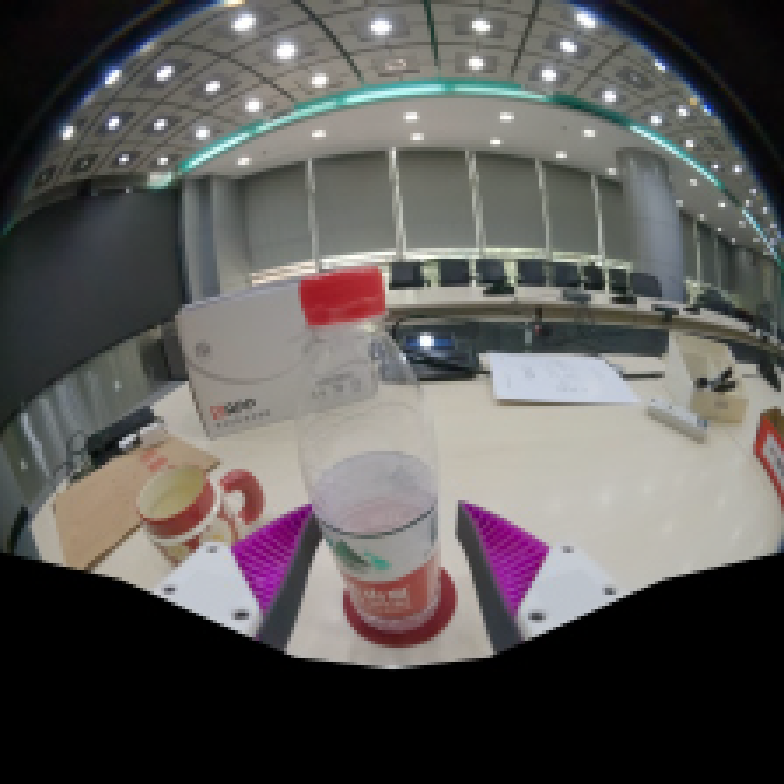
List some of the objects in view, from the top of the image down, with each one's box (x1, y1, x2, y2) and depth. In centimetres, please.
- black office chair: [518, 259, 546, 287], 447.6 cm
- black office chair: [438, 259, 472, 287], 454.9 cm
- black office chair: [476, 259, 508, 284], 460.3 cm
- black office chair: [388, 262, 427, 290], 449.3 cm
- black office chair: [584, 262, 606, 290], 460.7 cm
- black office chair: [553, 262, 581, 287], 461.4 cm
- black office chair: [609, 270, 630, 294], 460.9 cm
- white cardboard box: [178, 280, 312, 438], 42.9 cm
- black electronic device: [564, 287, 592, 304], 161.3 cm
- white paper sheet: [490, 354, 640, 406], 55.7 cm
- red and cream mug: [136, 466, 266, 564], 17.7 cm
- red round coaster: [343, 567, 458, 648], 19.2 cm

